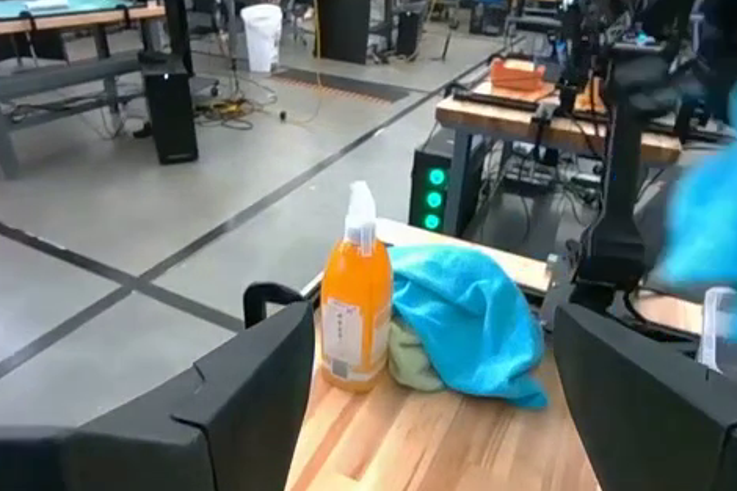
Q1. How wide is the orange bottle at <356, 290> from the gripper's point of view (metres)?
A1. I'd say 0.076 m.

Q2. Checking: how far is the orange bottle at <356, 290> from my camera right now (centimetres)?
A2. Depth: 54.7 cm.

